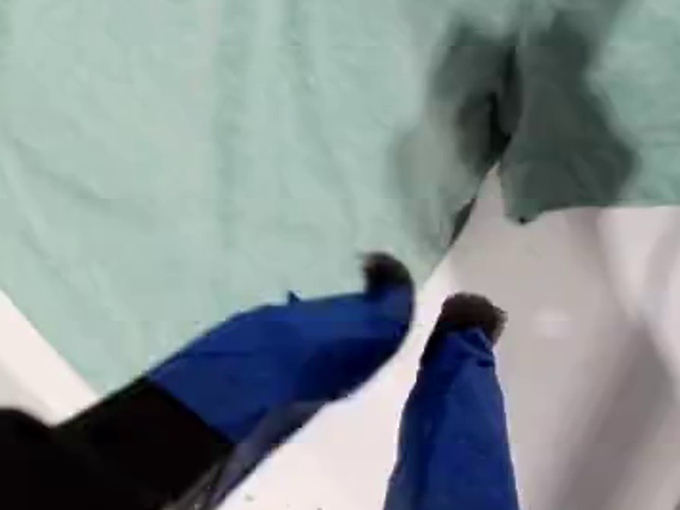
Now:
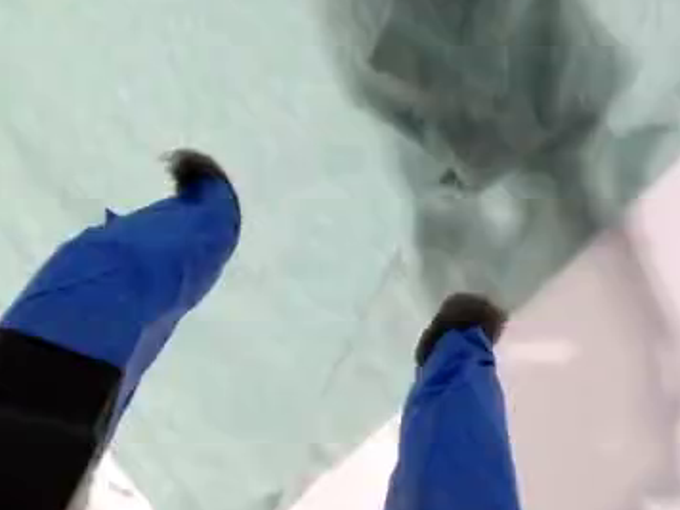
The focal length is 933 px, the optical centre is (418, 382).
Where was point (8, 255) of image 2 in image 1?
[42, 253]
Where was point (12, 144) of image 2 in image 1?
[38, 144]
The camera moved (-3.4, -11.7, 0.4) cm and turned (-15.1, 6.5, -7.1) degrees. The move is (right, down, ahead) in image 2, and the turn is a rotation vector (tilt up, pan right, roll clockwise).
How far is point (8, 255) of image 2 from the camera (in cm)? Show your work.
Match in image 1: (42, 253)
Lens distortion: small
With the camera's turn undone = (42, 253) rotated by (15.1, -6.5, 7.1) degrees = (-89, -90)
Disparity in y = -90 - 255 = -345 px
Pixels from centre = -90 - 382 = -472 px
Depth = (focal length × move down - pixels from centre × move ahead) / disparity = (933 × (-11.7) - (-472) × 0.4) / (-345) = (-10916.1 - (-188.8)) / (-345) = -10727.3 / (-345) = 31.1 cm
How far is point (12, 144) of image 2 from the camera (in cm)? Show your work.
Match in image 1: (38, 144)
Lens distortion: small
With the camera's turn undone = (38, 144) rotated by (15.1, -6.5, 7.1) degrees = (-94, -232)
Disparity in y = -232 - 144 = -376 px
Pixels from centre = -232 - 382 = -614 px
Depth = (focal length × move down - pixels from centre × move ahead) / disparity = (933 × (-11.7) - (-614) × 0.4) / (-376) = (-10916.1 - (-245.6)) / (-376) = -10670.5 / (-376) = 28.4 cm
